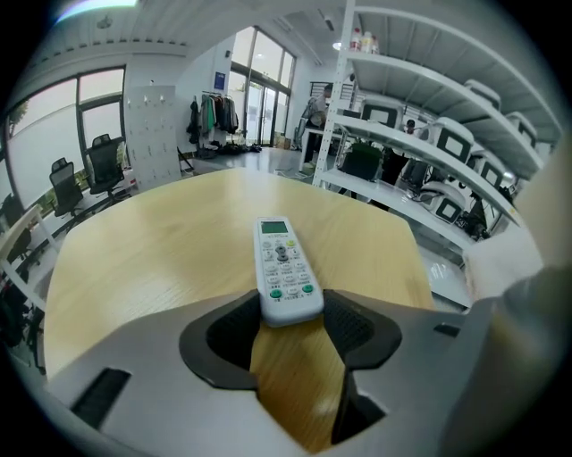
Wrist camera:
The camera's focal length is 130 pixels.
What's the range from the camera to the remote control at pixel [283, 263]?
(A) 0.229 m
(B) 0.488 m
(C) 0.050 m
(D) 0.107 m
(D)
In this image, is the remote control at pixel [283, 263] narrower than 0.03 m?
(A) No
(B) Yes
(A)
